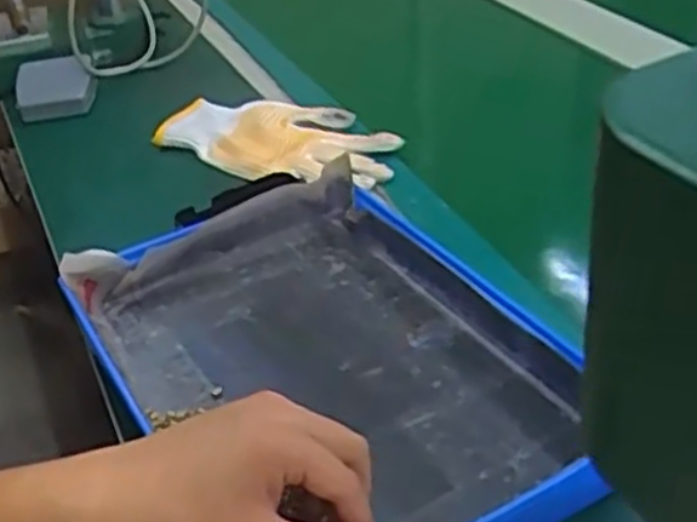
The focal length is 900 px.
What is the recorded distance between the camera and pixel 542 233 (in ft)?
4.274

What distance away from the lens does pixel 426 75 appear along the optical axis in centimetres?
136.5

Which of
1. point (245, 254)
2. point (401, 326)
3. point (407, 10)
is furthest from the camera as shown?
point (407, 10)

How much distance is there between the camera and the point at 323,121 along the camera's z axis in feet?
2.740

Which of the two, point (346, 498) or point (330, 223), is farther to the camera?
point (330, 223)

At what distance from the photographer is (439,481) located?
49.3 cm

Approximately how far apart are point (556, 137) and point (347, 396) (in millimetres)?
689

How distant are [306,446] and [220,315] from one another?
22.0 cm

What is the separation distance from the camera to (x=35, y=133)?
0.890 metres

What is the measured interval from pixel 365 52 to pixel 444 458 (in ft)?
3.657

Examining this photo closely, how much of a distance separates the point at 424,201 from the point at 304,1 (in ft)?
3.180

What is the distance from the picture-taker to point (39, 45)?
0.955m

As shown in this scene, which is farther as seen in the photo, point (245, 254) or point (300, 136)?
point (300, 136)

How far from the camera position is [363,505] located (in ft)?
1.383

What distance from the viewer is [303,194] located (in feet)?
2.235

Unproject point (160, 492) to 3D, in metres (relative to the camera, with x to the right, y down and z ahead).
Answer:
(-0.083, 0.102, 0.391)

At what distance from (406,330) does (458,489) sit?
13.1 centimetres

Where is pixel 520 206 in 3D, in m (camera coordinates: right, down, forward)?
(0.242, -0.078, 1.303)

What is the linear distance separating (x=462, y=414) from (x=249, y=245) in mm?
219

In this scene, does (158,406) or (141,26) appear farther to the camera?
(141,26)

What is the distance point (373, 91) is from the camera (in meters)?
1.527

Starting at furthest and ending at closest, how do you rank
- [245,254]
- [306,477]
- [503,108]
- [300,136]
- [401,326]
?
[503,108]
[300,136]
[245,254]
[401,326]
[306,477]

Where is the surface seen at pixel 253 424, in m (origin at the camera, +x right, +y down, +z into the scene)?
(-0.044, 0.075, 0.409)
